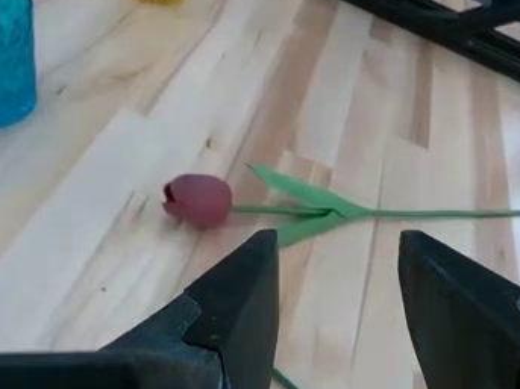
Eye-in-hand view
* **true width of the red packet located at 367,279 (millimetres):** Not in view
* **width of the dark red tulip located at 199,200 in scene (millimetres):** 44
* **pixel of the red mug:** Not in this picture
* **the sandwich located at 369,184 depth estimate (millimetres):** No sandwich in this image
